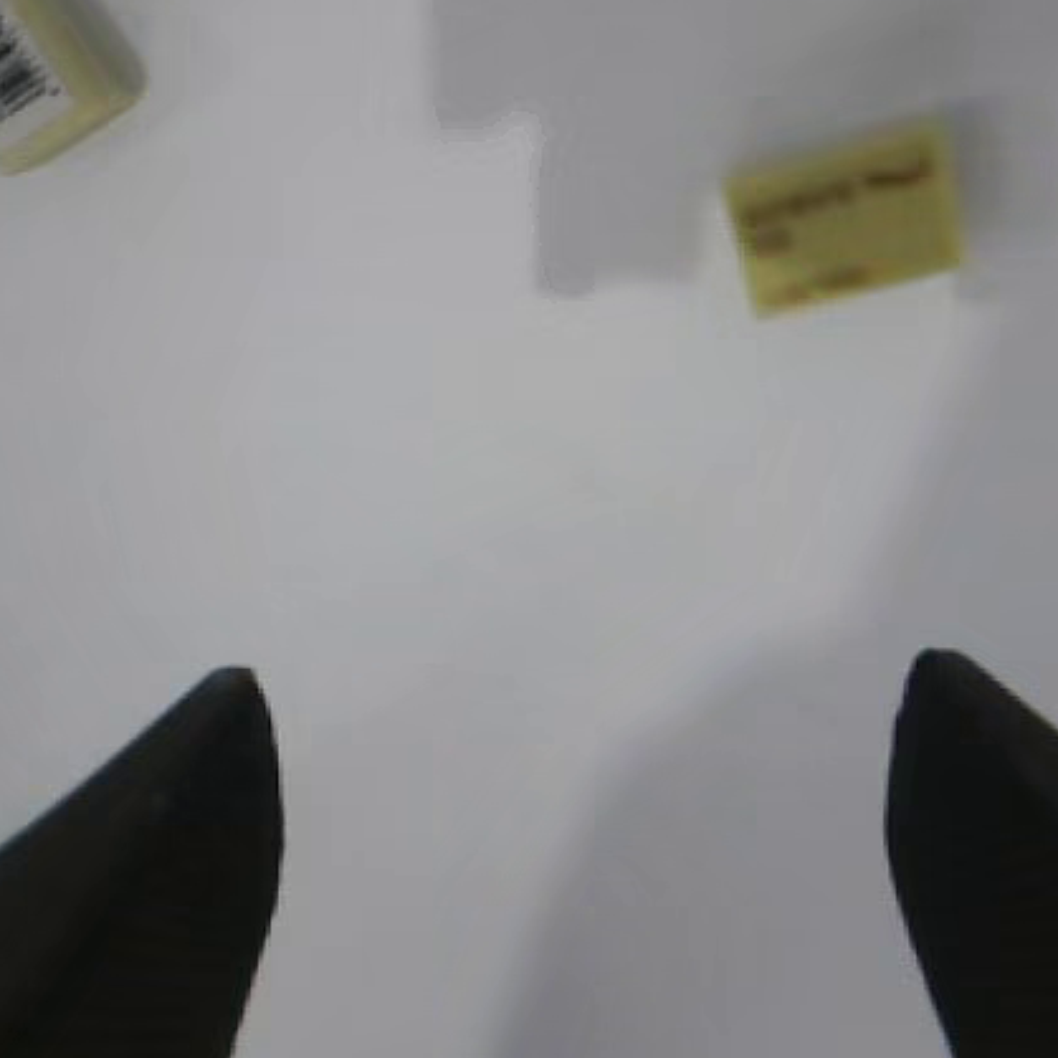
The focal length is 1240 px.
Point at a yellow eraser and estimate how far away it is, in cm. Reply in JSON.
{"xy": [856, 218], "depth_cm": 18.1}
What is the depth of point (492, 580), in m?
0.21
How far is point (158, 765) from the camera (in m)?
0.10
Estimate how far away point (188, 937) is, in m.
0.10
